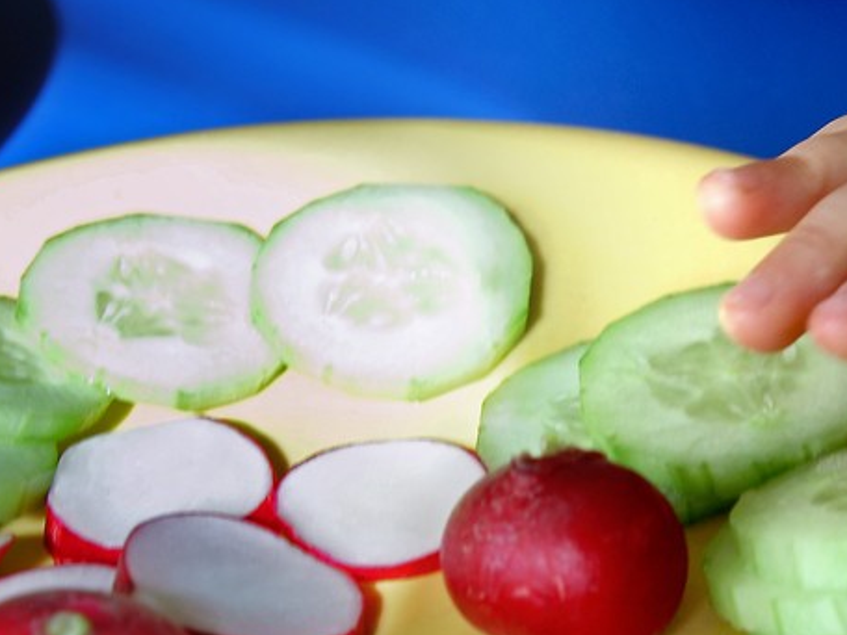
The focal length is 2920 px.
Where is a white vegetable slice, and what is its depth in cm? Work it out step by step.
Position in the image: (394, 286)
Edge pixels: (255, 298), (534, 277)
Size in the image = √((534 - 255)² + (298 - 277)²) = 280 px
Physical size ≈ 3.9 cm
Distance from the camera = focal length × physical size / size in the image = 2920 × 3.9 / 280 = 40.7 cm
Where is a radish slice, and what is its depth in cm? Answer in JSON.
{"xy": [249, 602], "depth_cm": 36.5}
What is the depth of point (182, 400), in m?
0.401
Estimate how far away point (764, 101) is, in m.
0.475
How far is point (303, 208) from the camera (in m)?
0.419
